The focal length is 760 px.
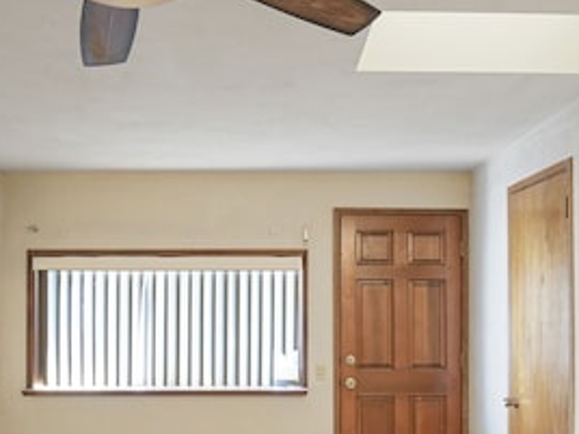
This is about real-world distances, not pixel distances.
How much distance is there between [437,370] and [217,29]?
3245mm

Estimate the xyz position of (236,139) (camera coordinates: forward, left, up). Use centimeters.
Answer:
(406, 28, 40)

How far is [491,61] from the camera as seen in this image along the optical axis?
2.95 metres

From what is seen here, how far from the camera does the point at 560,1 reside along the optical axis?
7.27 feet

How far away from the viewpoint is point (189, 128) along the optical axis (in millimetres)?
3797

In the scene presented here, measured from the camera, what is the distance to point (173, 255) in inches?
201

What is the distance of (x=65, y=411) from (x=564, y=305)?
3282mm

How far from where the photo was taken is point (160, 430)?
495 cm

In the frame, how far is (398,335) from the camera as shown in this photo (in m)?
5.02

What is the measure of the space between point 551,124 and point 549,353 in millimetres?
1070

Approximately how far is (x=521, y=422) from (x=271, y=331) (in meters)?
1.89

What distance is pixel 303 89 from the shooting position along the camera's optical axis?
3.12 metres

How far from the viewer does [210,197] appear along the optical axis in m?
5.15

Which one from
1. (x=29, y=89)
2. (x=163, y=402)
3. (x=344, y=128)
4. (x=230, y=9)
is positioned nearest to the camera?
(x=230, y=9)

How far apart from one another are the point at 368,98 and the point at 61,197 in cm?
266

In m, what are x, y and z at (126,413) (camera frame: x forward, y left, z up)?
(4.97, 1.08, -1.31)

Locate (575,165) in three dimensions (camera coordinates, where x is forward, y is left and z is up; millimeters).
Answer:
(3301, -1233, 217)

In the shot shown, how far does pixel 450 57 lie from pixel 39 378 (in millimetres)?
3535

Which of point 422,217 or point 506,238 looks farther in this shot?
point 422,217

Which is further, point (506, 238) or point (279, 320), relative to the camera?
point (279, 320)

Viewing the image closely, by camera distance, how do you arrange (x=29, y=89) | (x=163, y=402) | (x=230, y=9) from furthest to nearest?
(x=163, y=402) > (x=29, y=89) > (x=230, y=9)

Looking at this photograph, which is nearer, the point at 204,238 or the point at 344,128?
the point at 344,128

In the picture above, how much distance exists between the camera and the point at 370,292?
507 centimetres
